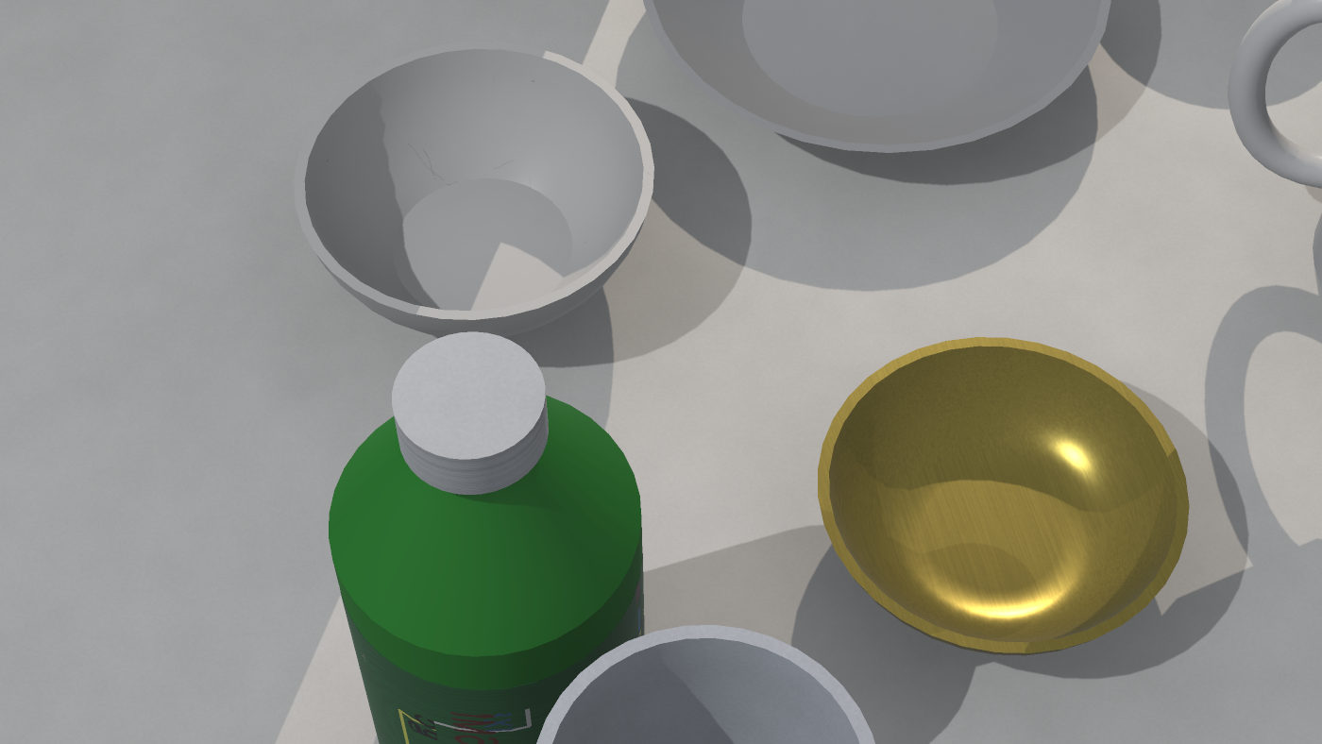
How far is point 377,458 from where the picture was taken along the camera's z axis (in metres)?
0.46

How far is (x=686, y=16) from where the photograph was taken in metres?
0.67

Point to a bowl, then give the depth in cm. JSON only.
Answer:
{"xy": [1003, 496], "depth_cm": 58.8}

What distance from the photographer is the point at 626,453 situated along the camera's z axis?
23.67 inches

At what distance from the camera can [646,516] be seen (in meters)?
0.59

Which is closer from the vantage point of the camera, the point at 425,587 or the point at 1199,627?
the point at 425,587

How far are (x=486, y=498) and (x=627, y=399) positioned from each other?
178 mm

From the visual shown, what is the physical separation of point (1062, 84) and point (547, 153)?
15.2 cm

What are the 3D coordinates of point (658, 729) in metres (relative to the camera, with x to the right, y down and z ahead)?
(-0.001, 0.076, 0.466)

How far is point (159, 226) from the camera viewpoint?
2.122 feet

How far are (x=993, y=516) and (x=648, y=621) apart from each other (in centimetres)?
9.6

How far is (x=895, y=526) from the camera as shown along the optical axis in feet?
1.91

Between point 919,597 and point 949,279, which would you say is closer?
point 919,597

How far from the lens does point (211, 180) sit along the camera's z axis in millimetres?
656

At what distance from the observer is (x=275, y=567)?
581mm

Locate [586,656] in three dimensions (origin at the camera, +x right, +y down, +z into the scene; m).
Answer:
(-0.016, 0.060, 0.466)

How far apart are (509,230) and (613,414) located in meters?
0.07

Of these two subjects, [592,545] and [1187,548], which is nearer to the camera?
[592,545]
